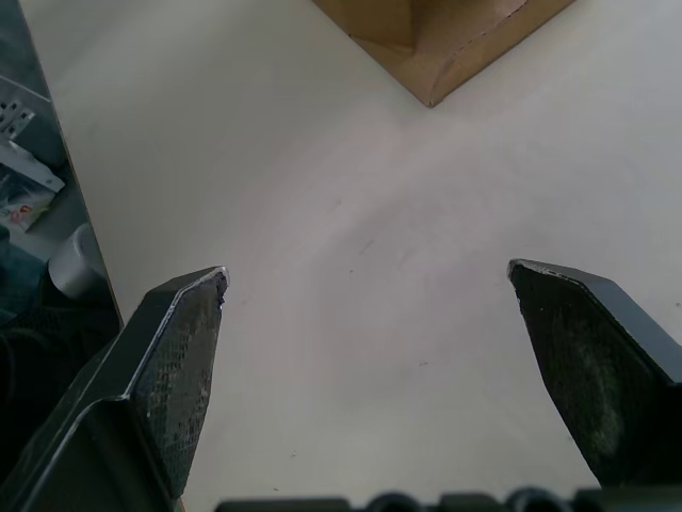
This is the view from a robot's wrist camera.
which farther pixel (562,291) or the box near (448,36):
box near (448,36)
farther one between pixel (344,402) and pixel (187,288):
pixel (344,402)
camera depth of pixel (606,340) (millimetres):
68
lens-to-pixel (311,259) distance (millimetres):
165
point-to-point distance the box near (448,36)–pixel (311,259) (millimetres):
114
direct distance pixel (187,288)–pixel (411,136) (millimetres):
122
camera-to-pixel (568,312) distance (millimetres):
79
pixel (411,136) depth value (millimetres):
171
